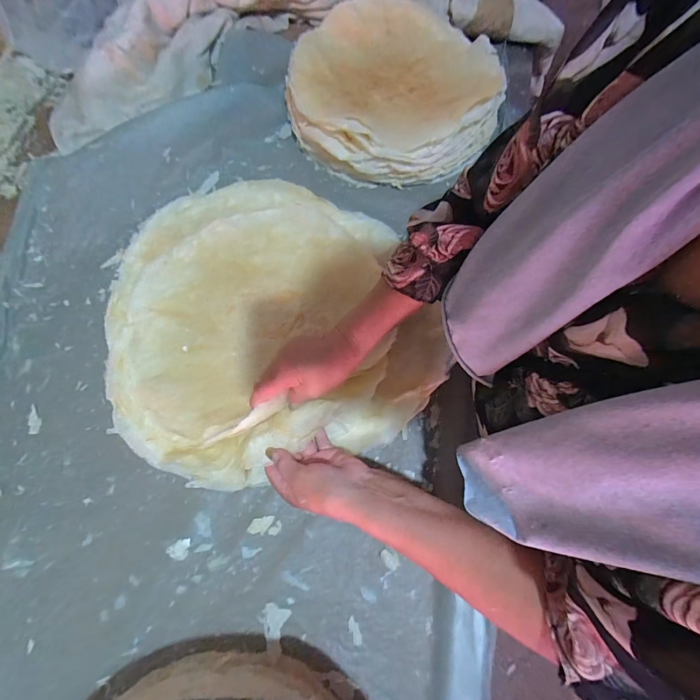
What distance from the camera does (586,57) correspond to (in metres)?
0.21

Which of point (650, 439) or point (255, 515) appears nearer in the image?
point (650, 439)

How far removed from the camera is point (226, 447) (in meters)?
0.42

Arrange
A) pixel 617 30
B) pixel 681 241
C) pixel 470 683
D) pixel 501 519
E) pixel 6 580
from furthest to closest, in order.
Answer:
pixel 6 580
pixel 470 683
pixel 501 519
pixel 617 30
pixel 681 241

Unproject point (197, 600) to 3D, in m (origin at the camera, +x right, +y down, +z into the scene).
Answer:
(-0.175, 0.288, 0.411)

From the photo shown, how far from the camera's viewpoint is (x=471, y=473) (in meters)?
0.32

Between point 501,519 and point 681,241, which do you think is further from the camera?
point 501,519

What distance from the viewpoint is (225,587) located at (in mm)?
414

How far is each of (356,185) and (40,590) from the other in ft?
2.30

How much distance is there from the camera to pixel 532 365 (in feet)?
0.84

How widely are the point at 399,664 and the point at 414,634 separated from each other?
0.03 metres

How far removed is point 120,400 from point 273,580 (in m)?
0.29

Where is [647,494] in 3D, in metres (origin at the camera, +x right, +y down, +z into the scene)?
(0.146, 0.070, 0.166)

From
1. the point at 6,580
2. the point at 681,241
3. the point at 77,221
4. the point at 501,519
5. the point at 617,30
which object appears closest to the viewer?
the point at 681,241

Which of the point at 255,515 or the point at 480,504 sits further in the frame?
the point at 255,515

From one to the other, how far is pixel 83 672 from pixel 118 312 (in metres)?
0.43

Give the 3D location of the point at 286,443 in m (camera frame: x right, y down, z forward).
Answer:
(-0.072, 0.105, 0.395)

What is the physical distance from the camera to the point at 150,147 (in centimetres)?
58.4

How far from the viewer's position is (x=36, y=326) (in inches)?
20.76

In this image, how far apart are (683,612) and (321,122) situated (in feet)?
2.11

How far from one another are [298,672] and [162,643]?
15.6 cm

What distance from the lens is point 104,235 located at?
57.0 cm

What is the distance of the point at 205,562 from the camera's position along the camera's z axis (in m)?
0.42
